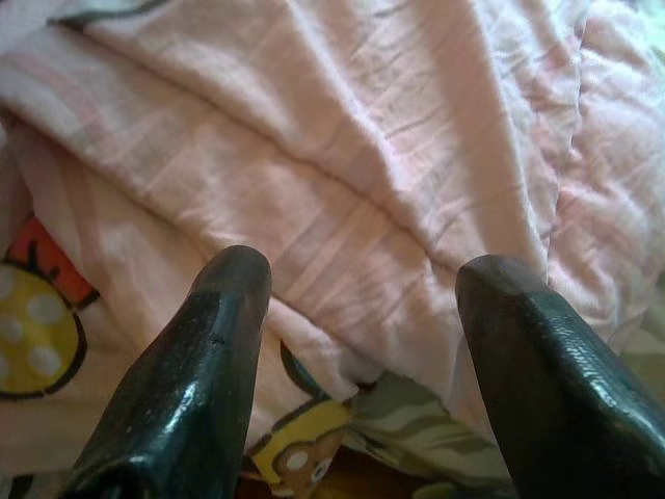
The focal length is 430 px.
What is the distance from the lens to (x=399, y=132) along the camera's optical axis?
0.188m

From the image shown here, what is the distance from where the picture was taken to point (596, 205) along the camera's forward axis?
0.630 ft

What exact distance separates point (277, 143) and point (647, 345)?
195mm

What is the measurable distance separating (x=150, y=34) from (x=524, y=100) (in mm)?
177

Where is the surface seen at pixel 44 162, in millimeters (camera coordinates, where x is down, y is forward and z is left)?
(-36, 183, 127)

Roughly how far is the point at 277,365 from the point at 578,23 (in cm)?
25.1

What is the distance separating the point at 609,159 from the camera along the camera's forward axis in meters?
0.201

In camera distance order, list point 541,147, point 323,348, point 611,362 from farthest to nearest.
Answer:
point 541,147 > point 323,348 > point 611,362

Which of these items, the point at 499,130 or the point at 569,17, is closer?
the point at 499,130

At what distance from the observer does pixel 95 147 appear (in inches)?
6.86

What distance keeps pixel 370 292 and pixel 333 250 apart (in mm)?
24

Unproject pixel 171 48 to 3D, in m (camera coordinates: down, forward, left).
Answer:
(-0.085, 0.179, 0.070)

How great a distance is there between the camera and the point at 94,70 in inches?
7.06

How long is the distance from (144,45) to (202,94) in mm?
34

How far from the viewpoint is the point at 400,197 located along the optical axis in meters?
0.176

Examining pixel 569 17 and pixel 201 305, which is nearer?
pixel 201 305

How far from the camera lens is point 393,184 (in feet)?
0.578

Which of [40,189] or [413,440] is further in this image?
[413,440]

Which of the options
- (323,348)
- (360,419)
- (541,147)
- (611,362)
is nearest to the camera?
(611,362)

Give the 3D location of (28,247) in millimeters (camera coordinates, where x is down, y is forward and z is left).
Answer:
(1, 189, 139)

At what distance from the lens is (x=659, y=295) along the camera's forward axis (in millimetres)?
195

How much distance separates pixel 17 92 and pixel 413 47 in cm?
17.9

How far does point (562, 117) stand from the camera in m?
0.208
